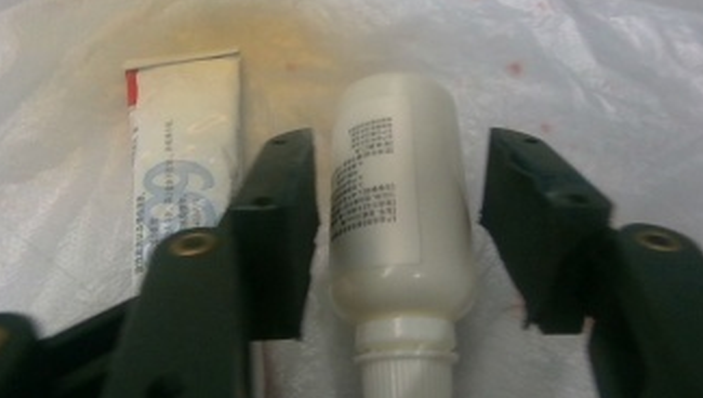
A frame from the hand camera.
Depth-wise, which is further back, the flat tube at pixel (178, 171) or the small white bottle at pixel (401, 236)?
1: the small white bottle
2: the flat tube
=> 2: the flat tube
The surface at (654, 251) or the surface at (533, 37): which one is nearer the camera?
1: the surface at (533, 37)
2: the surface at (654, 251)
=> 2: the surface at (654, 251)
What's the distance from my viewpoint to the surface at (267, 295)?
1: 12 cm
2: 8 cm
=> 2: 8 cm
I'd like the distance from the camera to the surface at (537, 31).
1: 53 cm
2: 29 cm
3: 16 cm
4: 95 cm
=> 3: 16 cm
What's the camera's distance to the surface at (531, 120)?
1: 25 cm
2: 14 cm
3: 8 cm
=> 2: 14 cm
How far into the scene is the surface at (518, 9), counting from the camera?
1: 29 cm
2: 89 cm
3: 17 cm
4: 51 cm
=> 3: 17 cm
